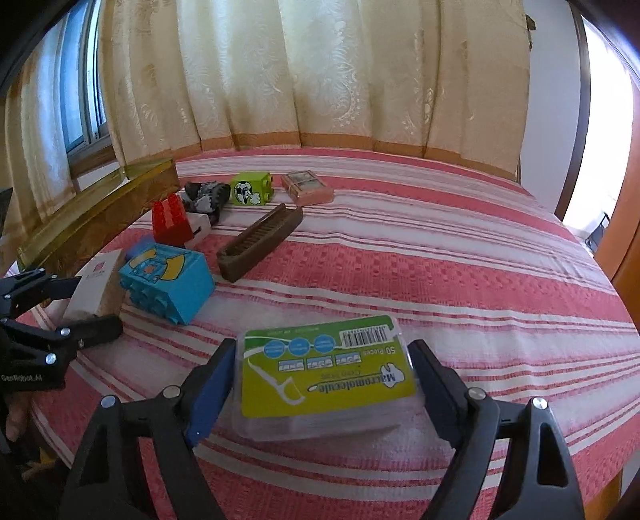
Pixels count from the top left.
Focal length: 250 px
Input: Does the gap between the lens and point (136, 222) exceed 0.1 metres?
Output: Yes
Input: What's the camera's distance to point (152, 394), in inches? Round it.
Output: About 4 inches
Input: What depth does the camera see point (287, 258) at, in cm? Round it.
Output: About 19 centimetres
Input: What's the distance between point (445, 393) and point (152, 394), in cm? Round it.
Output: About 14 centimetres
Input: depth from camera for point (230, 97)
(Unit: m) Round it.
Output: About 0.41 metres
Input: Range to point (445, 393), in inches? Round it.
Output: About 3 inches
